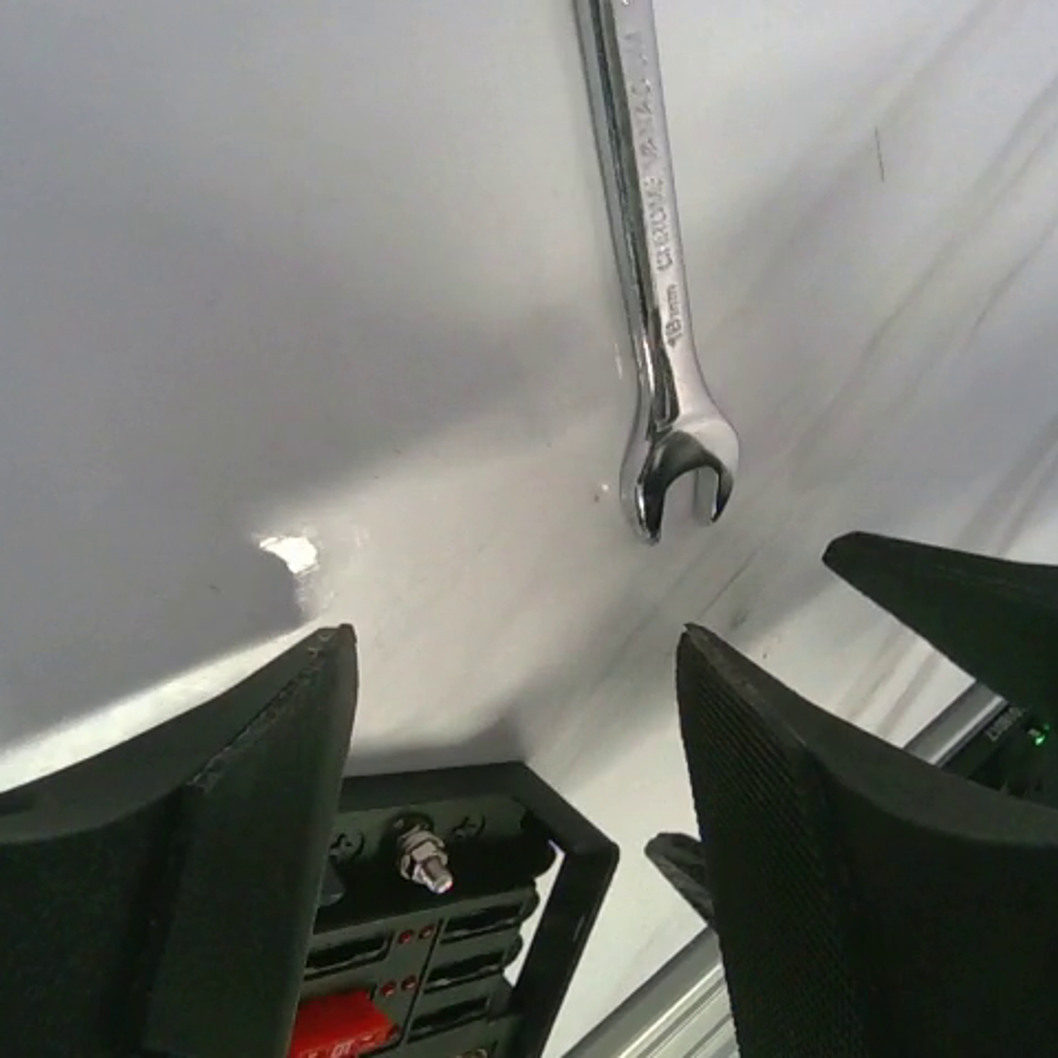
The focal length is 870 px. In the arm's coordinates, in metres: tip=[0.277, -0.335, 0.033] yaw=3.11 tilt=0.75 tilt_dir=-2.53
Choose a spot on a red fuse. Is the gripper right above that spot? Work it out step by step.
Red fuse: pixel (336, 1026)
Going straight down, the gripper lands at: (406, 579)
Offset right in the picture: about -0.037 m
Offset up in the picture: about -0.068 m
Picture right, in the arm's axes = (cos(yaw), sin(yaw)) = (cos(3.11), sin(3.11)) = (-1.000, 0.032)
Picture up, in the arm's axes = (-sin(yaw), cos(yaw)) = (-0.032, -1.000)
Move = offset right * picture right + offset up * picture up = -0.037 * (-1.000, 0.032) + (-0.068) * (-0.032, -1.000) = (0.039, 0.067) m
Target = tip + move = (0.277, -0.335) + (0.039, 0.067) = (0.316, -0.268) m
Distance to move = sqrt(0.039^2 + 0.067^2) = 0.078 m
Lined up (within 0.02 m)? 0.078 >= 0.02, so no
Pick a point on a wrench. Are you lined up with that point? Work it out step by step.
Wrench: pixel (684, 435)
Going straight down, the gripper lands at: (406, 579)
Offset right in the picture: about 0.068 m
Offset up in the picture: about 0.017 m
Picture right, in the arm's axes = (cos(yaw), sin(yaw)) = (cos(3.11), sin(3.11)) = (-1.000, 0.032)
Picture up, in the arm's axes = (-sin(yaw), cos(yaw)) = (-0.032, -1.000)
Move = offset right * picture right + offset up * picture up = 0.068 * (-1.000, 0.032) + 0.017 * (-0.032, -1.000) = (-0.069, -0.015) m
Target = tip + move = (0.277, -0.335) + (-0.069, -0.015) = (0.208, -0.350) m
Distance to move = sqrt((-0.069)^2 + (-0.015)^2) = 0.071 m
Lined up (within 0.02 m)? 0.071 >= 0.02, so no
